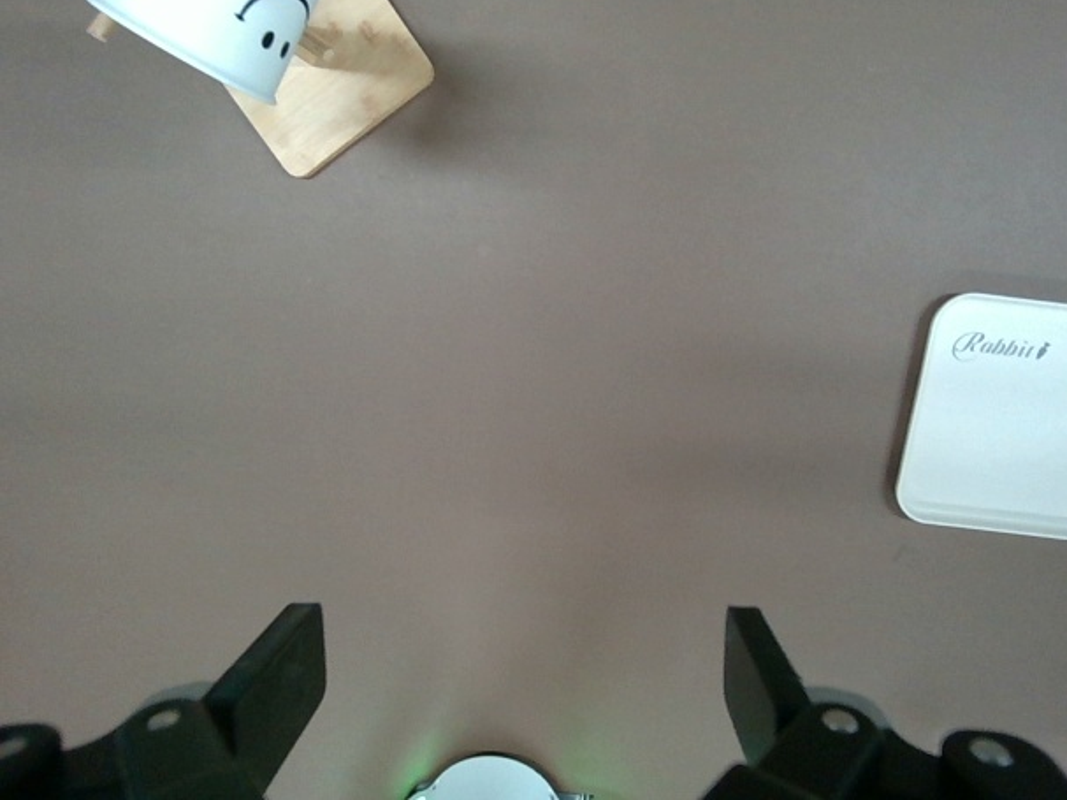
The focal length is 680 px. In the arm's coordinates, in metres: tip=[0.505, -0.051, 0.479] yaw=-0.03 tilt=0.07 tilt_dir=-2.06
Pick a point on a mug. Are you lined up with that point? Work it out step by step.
Mug: pixel (229, 16)
Spot straight below the gripper: (573, 373)
Gap right in the image ≈ -0.157 m
Gap up in the image ≈ 0.218 m
Image right, in the arm's axes = (cos(yaw), sin(yaw)) = (cos(-0.03), sin(-0.03)) = (1.000, -0.030)
Image up, in the arm's axes = (-sin(yaw), cos(yaw)) = (0.030, 1.000)
Move = gap right × image right + gap up × image up = -0.157 × (1.000, -0.030) + 0.218 × (0.030, 1.000) = (-0.150, 0.223) m
Target = tip + move = (0.505, -0.051) + (-0.150, 0.223) = (0.355, 0.172) m
Distance to move = √((-0.150)² + 0.223²) = 0.269 m
Lined up (within 0.02 m)? 0.269 ≥ 0.02, so no
